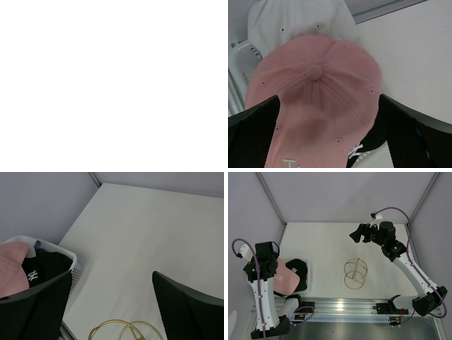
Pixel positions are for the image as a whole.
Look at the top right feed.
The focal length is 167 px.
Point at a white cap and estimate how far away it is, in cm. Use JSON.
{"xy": [299, 13], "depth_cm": 24.6}
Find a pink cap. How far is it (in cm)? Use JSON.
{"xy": [316, 103], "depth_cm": 17.9}
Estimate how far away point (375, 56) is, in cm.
48.8
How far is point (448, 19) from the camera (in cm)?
54.9
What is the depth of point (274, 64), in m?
0.186
